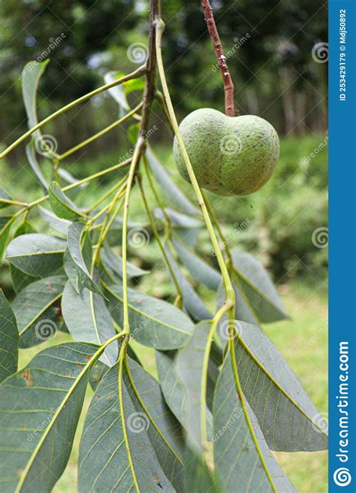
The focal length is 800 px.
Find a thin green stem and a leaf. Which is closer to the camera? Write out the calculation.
Thin green stem: pixel (189, 169), depth ≈ 32.2 cm
Leaf: pixel (157, 419), depth ≈ 36.5 cm
Comparison: 32.2 < 36.5
Answer: thin green stem
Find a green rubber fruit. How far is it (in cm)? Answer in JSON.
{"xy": [227, 151], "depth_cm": 37.1}
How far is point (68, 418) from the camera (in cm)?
32.6
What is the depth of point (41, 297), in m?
0.407
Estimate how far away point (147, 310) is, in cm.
40.1
